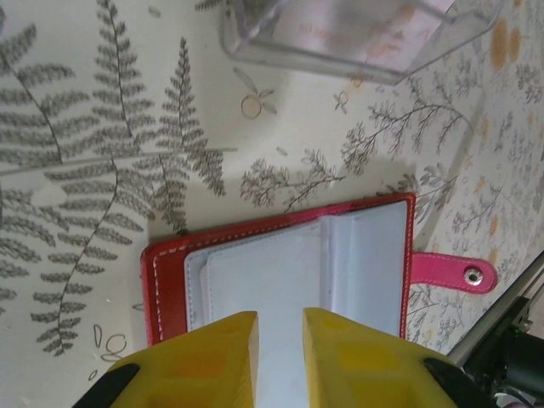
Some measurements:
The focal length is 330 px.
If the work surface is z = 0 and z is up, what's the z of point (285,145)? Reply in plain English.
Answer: It's 0 mm up.
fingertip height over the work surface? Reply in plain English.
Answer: The tips are 34 mm up.
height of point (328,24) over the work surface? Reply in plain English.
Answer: It's 15 mm up.
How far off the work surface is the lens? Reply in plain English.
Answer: The camera is at 98 mm.
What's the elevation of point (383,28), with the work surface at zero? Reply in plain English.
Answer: It's 18 mm up.
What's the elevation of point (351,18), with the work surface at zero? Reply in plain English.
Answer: It's 18 mm up.
